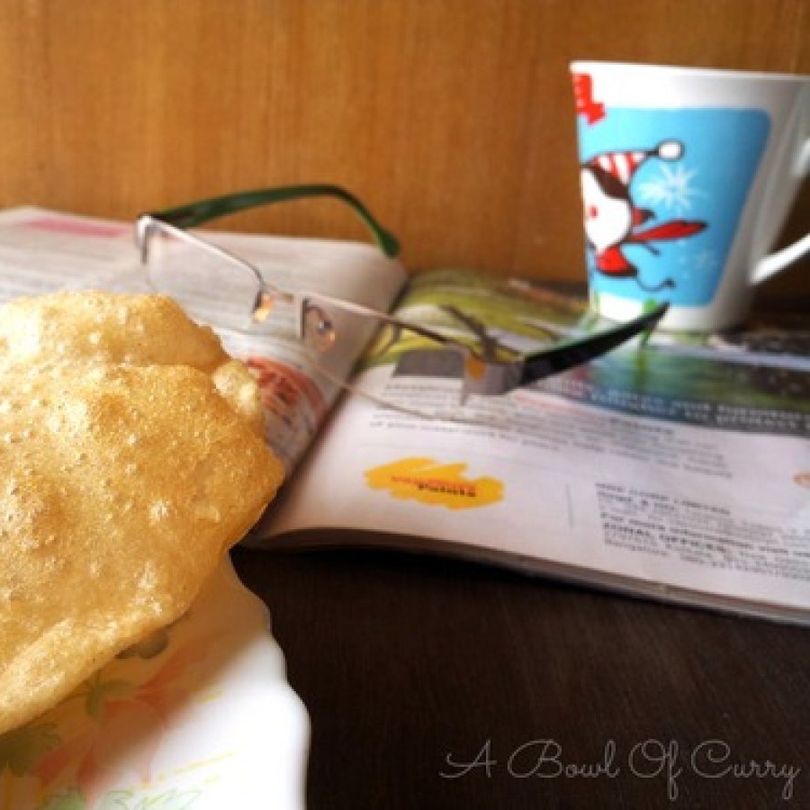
sensor-to-eyeglasses near x=351, y=323 distance: 46.5 cm
nearer to lens (the green eyeglass temple arm near x=270, y=198 / the metal eyeglass frame near x=317, y=323): The metal eyeglass frame
the metal eyeglass frame near x=317, y=323 real-world length: 14.5 cm
true length of the eyeglasses near x=351, y=323: 14.7 cm
